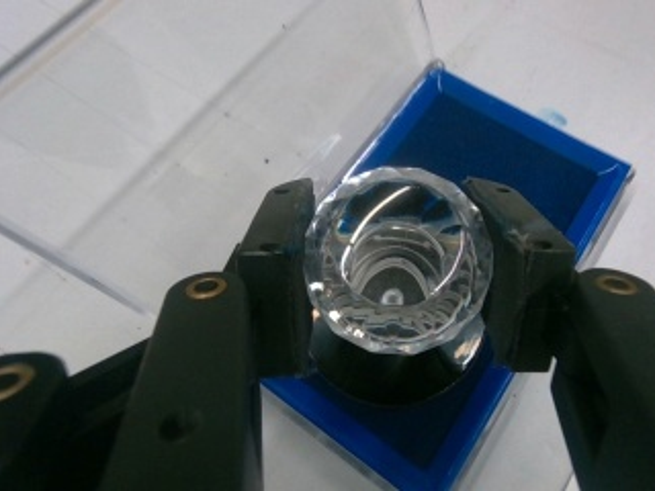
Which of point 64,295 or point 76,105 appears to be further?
point 76,105

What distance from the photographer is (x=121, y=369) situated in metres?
0.07

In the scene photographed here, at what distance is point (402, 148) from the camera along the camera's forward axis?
16.0cm

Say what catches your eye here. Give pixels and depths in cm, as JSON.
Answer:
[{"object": "stamp", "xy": [398, 258], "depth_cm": 9.9}]

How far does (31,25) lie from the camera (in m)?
0.22

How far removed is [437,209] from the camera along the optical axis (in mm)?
98

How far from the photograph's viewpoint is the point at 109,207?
7.15 inches

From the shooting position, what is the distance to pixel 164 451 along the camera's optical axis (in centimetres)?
5.0

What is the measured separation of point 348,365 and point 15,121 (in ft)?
0.62

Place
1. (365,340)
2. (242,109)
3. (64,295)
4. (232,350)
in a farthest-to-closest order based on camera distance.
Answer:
1. (242,109)
2. (64,295)
3. (365,340)
4. (232,350)

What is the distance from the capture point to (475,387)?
12.8cm

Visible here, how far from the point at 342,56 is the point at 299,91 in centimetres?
2.6

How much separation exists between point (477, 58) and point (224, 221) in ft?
0.43

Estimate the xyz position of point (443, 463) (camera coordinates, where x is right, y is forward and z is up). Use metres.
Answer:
(0.033, 0.122, -0.061)

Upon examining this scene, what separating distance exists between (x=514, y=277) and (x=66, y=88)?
210 millimetres

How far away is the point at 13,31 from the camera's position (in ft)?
0.73

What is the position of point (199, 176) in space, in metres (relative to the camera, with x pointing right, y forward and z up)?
(-0.051, 0.182, 0.028)

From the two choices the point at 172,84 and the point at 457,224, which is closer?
the point at 457,224
